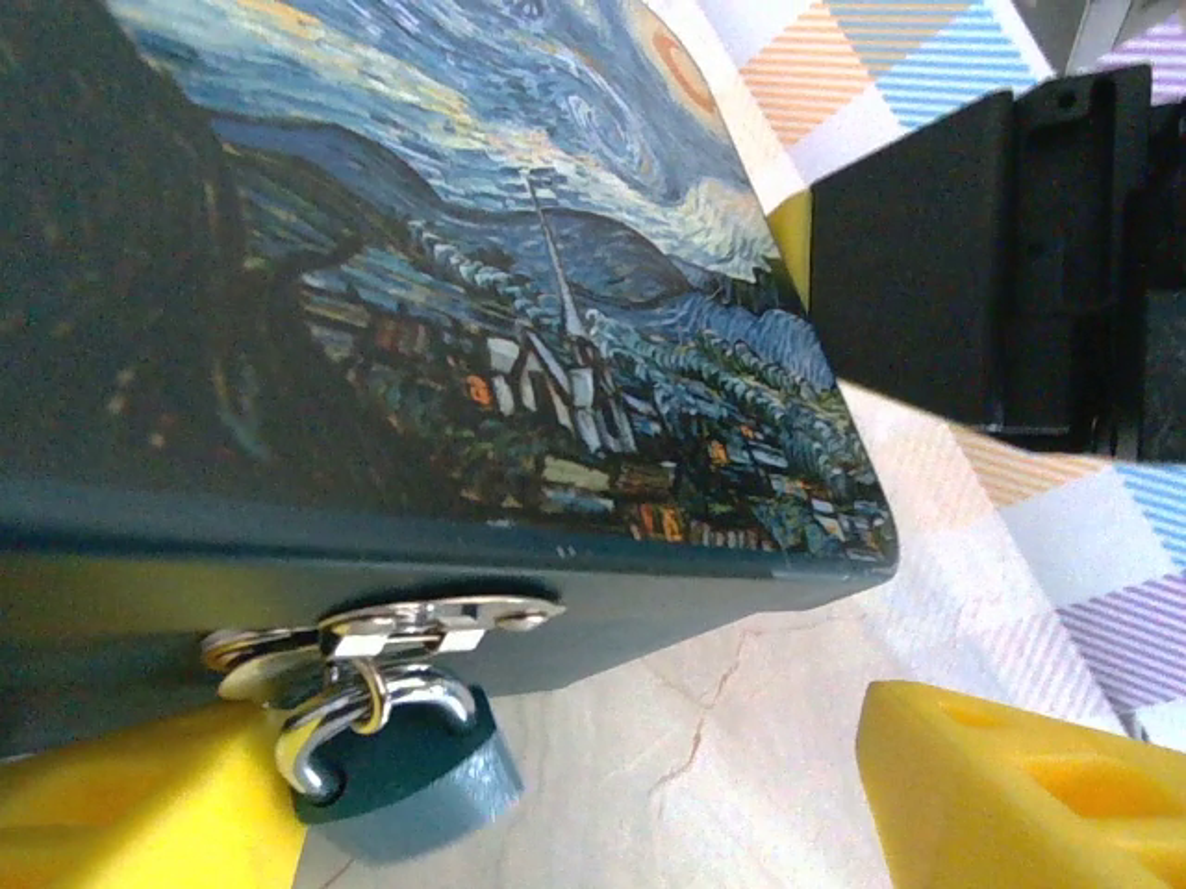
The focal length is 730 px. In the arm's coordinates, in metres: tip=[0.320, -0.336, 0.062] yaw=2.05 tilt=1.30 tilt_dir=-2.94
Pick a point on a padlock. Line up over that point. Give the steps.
Padlock: pixel (399, 769)
Spot straight below the gripper: (396, 795)
Error right in the picture ~ -0.023 m
Error up in the picture ~ -0.009 m (as if seen from straight overhead; perspective puts the point's pixel above the landing spot)
Picture right, in the arm's axes = (cos(yaw), sin(yaw)) = (cos(2.05), sin(2.05)) = (-0.461, 0.887)
Picture up, in the arm's axes = (-sin(yaw), cos(yaw)) = (-0.887, -0.461)
Move = error right * picture right + error up * picture up = -0.023 * (-0.461, 0.887) + (-0.009) * (-0.887, -0.461) = (0.019, -0.016) m
Goal = tip + move = (0.320, -0.336) + (0.019, -0.016) = (0.339, -0.352) m
Length of the move = sqrt(0.019**2 + (-0.016)**2) = 0.025 m
Lined up already (within 0.02 m)? 0.025 >= 0.02, so no
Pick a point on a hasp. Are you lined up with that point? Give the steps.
Hasp: pixel (390, 630)
Spot straight below the gripper: (396, 795)
Error right in the picture ~ -0.036 m
Error up in the picture ~ -0.005 m (as if seen from straight overhead; perspective puts the point's pixel above the landing spot)
Picture right, in the arm's axes = (cos(yaw), sin(yaw)) = (cos(2.05), sin(2.05)) = (-0.461, 0.887)
Picture up, in the arm's axes = (-sin(yaw), cos(yaw)) = (-0.887, -0.461)
Move = error right * picture right + error up * picture up = -0.036 * (-0.461, 0.887) + (-0.005) * (-0.887, -0.461) = (0.021, -0.030) m
Goal = tip + move = (0.320, -0.336) + (0.021, -0.030) = (0.341, -0.366) m
Length of the move = sqrt(0.021**2 + (-0.030)**2) = 0.037 m
Lined up (within 0.02 m)? 0.037 >= 0.02, so no
